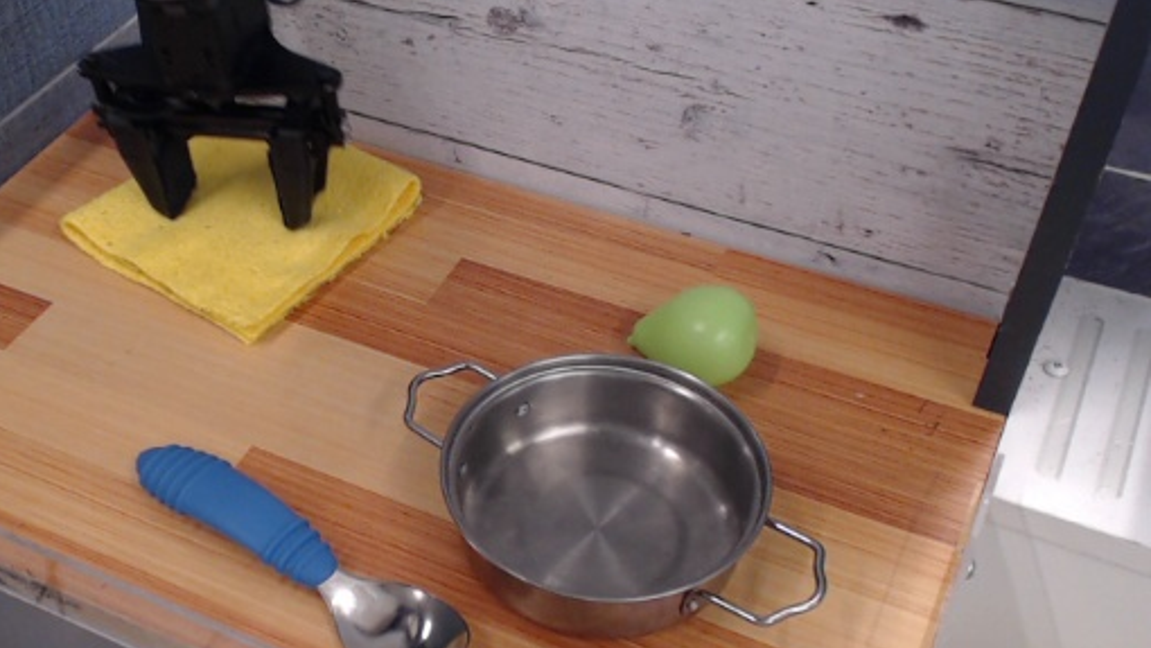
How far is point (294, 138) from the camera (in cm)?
50.7
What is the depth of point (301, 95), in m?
0.509
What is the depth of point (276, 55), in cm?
50.8
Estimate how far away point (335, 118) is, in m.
0.510
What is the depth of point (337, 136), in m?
0.514
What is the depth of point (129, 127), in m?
0.525
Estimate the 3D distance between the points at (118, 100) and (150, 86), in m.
0.016
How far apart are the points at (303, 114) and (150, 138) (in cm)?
6.8
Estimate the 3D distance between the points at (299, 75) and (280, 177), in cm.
4.3
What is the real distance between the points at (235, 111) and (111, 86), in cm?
4.9
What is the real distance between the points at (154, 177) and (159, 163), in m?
0.006
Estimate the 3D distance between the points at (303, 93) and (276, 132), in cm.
1.8
